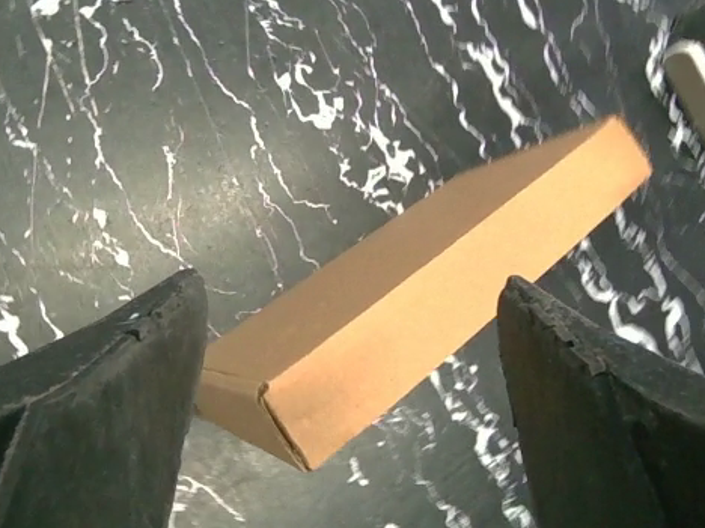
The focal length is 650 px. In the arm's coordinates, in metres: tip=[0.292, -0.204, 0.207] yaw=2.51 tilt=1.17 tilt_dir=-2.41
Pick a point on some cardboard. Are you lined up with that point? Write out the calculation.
Cardboard: pixel (330, 355)
Spot straight below the gripper: (182, 325)
Gap right in the image ≈ 0.023 m
Gap up in the image ≈ -0.016 m
Image right, in the arm's axes = (cos(yaw), sin(yaw)) = (cos(2.51), sin(2.51)) = (-0.807, 0.590)
Image up, in the arm's axes = (-sin(yaw), cos(yaw)) = (-0.590, -0.807)
Move = gap right * image right + gap up * image up = 0.023 * (-0.807, 0.590) + (-0.016) * (-0.590, -0.807) = (-0.009, 0.026) m
New position = tip + move = (0.292, -0.204) + (-0.009, 0.026) = (0.283, -0.178) m
Distance to move = sqrt((-0.009)^2 + 0.026^2) = 0.028 m
Lined up (within 0.02 m)? 0.028 >= 0.02, so no
